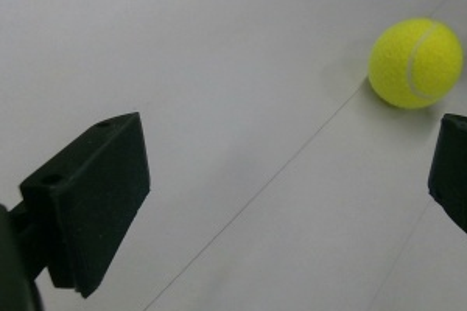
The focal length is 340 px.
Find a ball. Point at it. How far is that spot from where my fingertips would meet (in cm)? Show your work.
Where the fingertips would meet: pixel (282, 145), depth ≈ 10.8 cm
Ball: pixel (414, 62), depth ≈ 23.2 cm
Forward = object depth − fingertip depth = 23.2 − 10.8 = 12.4 cm
Right of the fingertips ≈ 9.7 cm
Down from the fingertips ≈ -6.3 cm
Total distance = √(forward² + right² + down²) = √(12.4² + 9.7² + (-6.3)²) = 17.0 cm
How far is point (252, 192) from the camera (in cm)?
21.6
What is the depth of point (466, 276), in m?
0.213
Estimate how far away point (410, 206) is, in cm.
23.3
